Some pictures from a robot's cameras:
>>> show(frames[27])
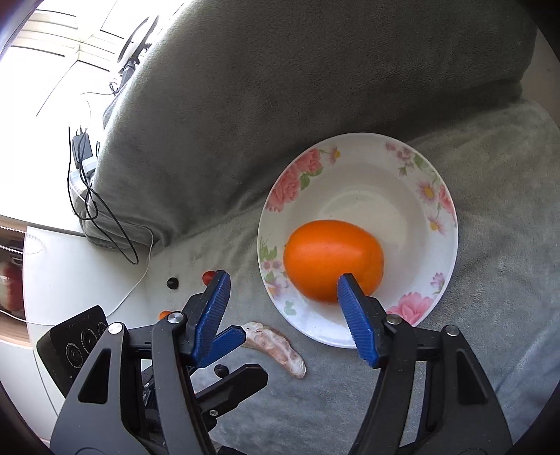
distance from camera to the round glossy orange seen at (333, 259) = 133 mm.
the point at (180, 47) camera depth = 88 mm.
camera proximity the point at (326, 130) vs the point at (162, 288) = The point at (326, 130).
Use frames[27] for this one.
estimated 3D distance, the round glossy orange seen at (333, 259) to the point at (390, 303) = 66 mm.
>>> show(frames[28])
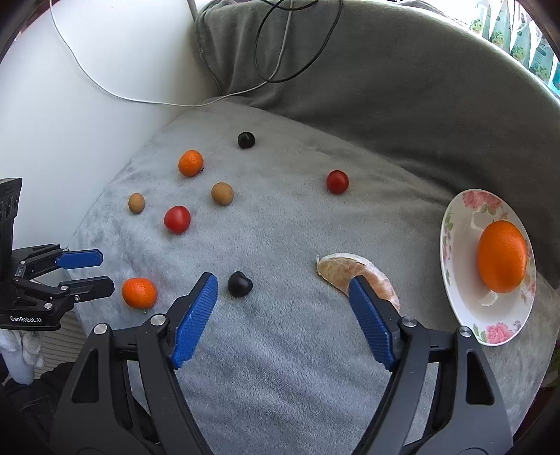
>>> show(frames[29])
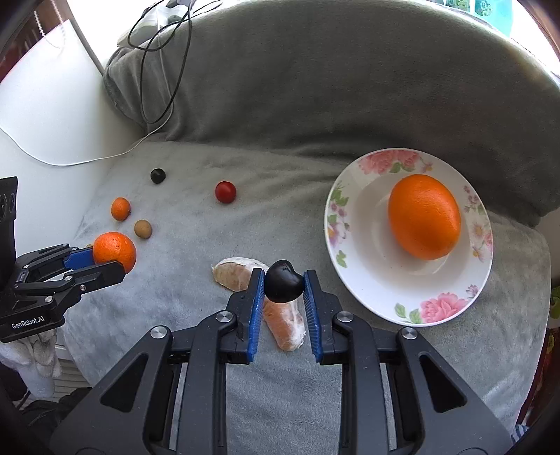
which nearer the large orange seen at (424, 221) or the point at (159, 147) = The large orange seen at (424, 221).
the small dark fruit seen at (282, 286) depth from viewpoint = 112 mm.
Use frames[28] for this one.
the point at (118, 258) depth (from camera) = 232 mm.
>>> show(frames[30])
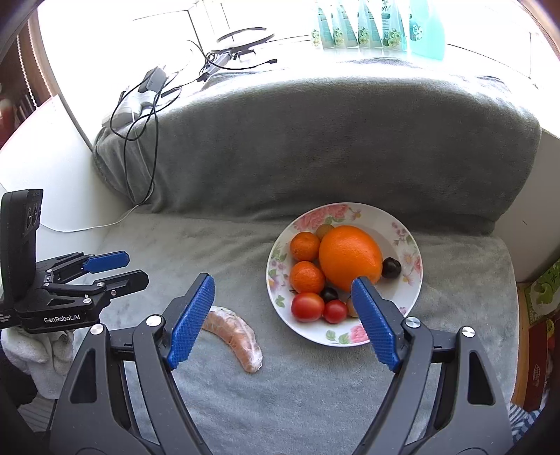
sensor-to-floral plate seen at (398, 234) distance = 235 mm.
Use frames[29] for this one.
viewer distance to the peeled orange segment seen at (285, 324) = 159 mm.
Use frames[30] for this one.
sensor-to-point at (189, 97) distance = 258 mm.
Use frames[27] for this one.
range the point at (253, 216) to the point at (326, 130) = 140 mm.
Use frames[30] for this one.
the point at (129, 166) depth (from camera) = 361 mm.
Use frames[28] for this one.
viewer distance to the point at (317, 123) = 315 mm.
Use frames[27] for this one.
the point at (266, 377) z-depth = 98 mm.
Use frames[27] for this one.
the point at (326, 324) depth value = 166 mm.
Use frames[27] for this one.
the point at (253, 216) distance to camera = 270 mm.
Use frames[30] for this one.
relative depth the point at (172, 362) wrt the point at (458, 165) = -125 mm.
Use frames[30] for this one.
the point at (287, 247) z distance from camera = 266 mm.
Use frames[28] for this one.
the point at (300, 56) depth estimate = 237 mm.
